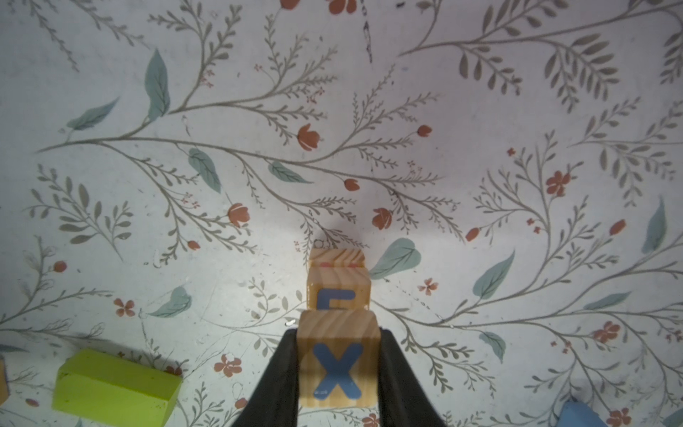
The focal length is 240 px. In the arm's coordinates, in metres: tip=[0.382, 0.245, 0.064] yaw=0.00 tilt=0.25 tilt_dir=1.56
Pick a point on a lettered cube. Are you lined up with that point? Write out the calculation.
Lettered cube: at (338, 335)
Where the gripper would land: (336, 344)
Error right in the picture ≈ 0.000 m
Error up in the picture ≈ 0.011 m
Picture right, in the arm's axes = (cos(yaw), sin(yaw)) = (cos(0.00), sin(0.00)) = (1.000, 0.000)
Picture up, in the arm's axes = (-sin(yaw), cos(yaw)) = (0.000, 1.000)
Move = error right × picture right + error up × picture up = 0.000 × (1.000, 0.000) + 0.011 × (0.000, 1.000) = (0.000, 0.011) m
Target = tip + move = (0.382, 0.245) + (0.000, 0.011) = (0.382, 0.256) m
Distance to move = √(0.000² + 0.011²) = 0.011 m
Lined up (within 0.02 m)? 0.011 < 0.02, so yes
